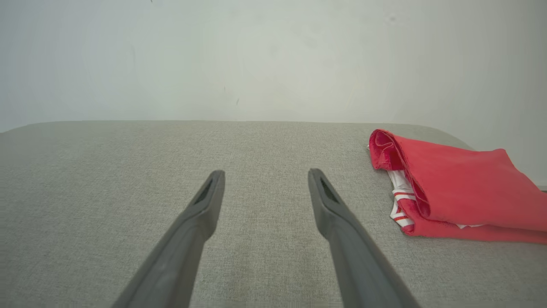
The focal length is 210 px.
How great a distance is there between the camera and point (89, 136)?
377 mm

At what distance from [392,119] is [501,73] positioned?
0.944 feet

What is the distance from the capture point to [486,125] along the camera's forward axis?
0.58 metres

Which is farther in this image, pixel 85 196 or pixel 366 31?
pixel 366 31

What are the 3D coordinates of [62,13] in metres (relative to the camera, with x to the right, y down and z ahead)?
(-0.547, -0.403, 0.496)

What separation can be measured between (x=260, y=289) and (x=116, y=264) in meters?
0.13

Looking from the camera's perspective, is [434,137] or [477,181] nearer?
[477,181]

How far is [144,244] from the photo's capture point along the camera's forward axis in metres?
0.20

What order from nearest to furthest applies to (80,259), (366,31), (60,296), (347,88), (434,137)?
(60,296)
(80,259)
(434,137)
(366,31)
(347,88)

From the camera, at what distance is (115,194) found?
24.5 centimetres

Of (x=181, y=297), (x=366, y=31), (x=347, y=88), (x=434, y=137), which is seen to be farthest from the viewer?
(x=347, y=88)

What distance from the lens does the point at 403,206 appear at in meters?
0.22

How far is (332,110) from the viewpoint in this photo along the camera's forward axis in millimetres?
592

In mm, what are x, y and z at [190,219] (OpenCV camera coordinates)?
(-32, 19, 80)

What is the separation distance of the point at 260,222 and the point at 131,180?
182mm

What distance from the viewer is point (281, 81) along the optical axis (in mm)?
560

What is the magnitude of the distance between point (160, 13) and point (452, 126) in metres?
0.84

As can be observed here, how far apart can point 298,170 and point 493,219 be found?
0.20 meters

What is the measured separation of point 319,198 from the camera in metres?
0.09

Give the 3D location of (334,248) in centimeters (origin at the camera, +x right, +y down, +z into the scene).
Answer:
(2.3, 2.9, 7.8)

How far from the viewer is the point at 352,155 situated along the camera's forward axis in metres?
0.32

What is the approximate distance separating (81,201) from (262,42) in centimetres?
49.1

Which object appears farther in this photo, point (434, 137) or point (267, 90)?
point (267, 90)
